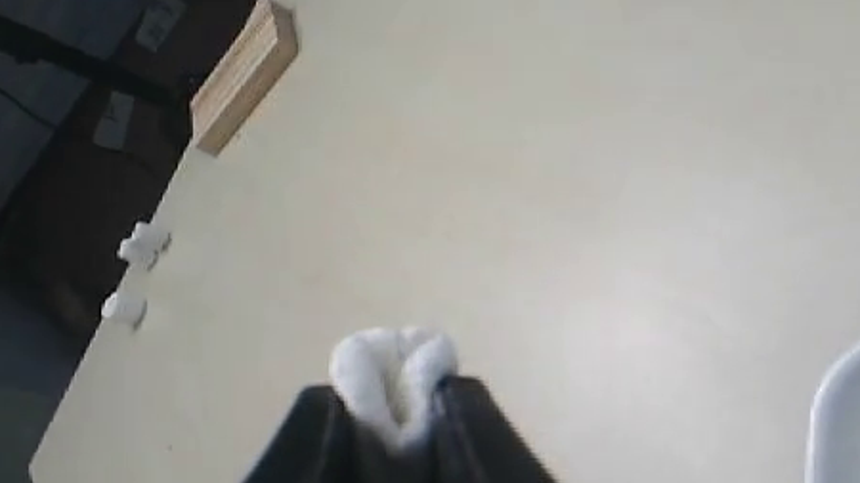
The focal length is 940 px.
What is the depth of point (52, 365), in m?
1.564
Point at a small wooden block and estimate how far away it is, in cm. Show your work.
Position in the image: (260, 56)
Edge pixels: (198, 145), (288, 12)
Apparent size = sqrt((288 - 198)^2 + (145 - 12)^2) = 161 px
True size ≈ 11.9 cm
Distance from the camera = focal length * true size / apparent size = 940 * 11.9 / 161 = 69.5 cm
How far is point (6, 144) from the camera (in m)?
1.648
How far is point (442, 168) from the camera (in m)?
0.468
